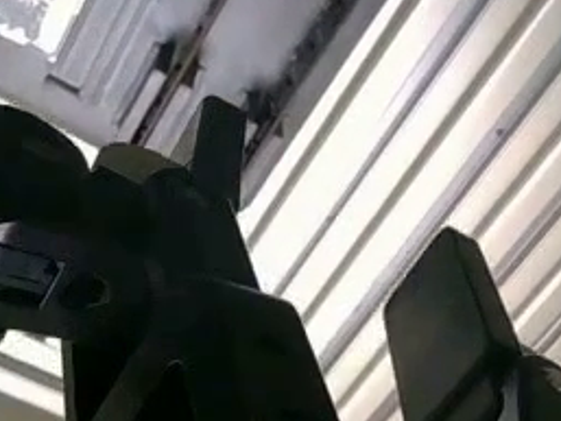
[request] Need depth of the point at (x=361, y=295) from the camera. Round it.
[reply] 15 inches
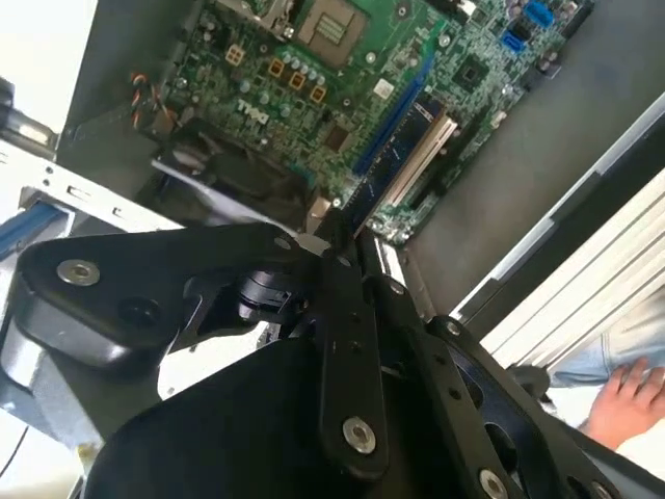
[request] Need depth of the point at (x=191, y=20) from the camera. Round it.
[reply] 12 inches
